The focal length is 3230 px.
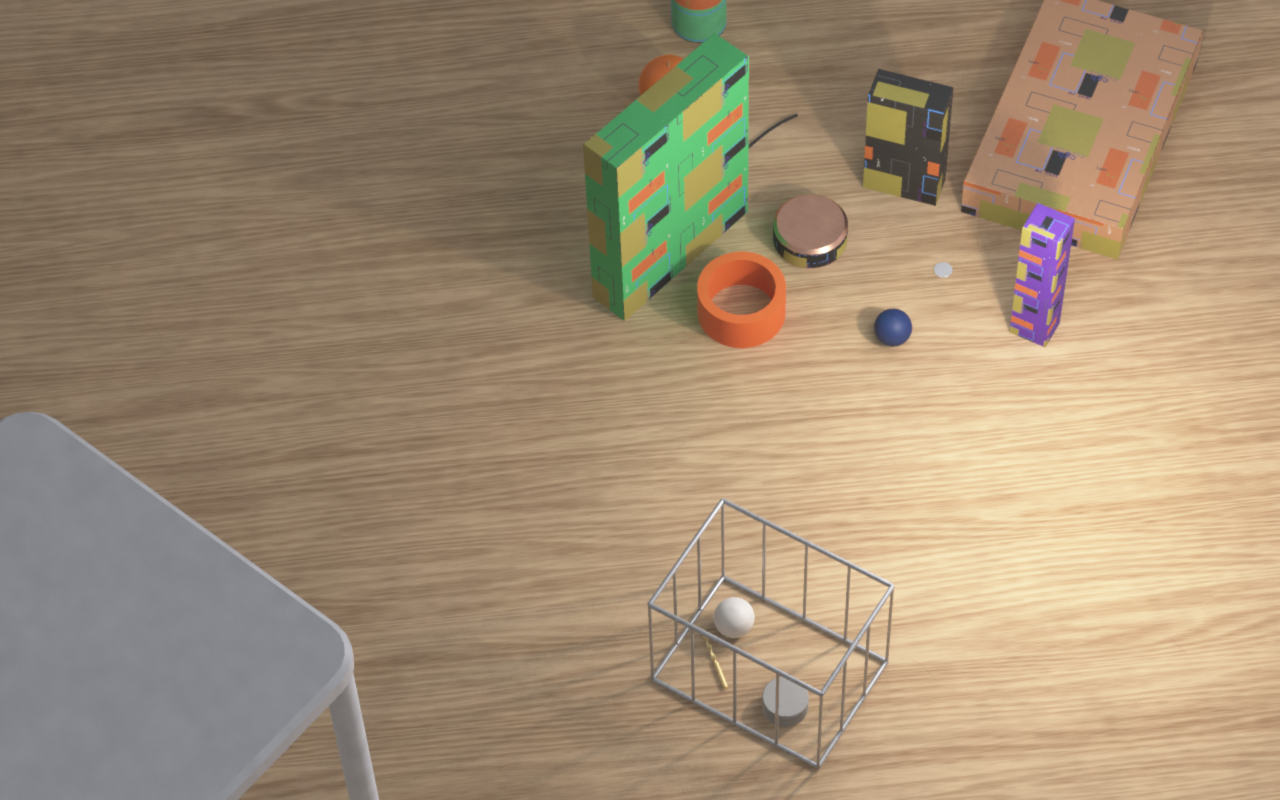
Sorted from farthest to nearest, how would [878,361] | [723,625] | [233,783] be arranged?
[878,361] → [723,625] → [233,783]

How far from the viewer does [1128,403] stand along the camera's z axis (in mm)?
3555

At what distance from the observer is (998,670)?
3.37 metres

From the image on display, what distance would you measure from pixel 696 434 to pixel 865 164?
0.39 m

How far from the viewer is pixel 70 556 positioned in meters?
2.94

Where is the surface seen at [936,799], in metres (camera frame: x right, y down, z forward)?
(0.302, 0.407, 3.293)

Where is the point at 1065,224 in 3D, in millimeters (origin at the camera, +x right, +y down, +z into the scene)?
(454, -187, 3449)

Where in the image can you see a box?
(668, 176)

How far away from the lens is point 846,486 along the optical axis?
3504 mm

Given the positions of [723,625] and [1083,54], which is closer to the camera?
[723,625]

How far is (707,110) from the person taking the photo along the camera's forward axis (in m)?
3.48

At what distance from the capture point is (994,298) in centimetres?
363.8

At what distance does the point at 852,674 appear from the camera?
337.6cm

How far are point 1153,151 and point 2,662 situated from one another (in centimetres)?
149.1

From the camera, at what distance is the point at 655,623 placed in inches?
134.47

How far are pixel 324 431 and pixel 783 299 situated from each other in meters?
0.53

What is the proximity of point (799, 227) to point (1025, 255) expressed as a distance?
0.965 feet
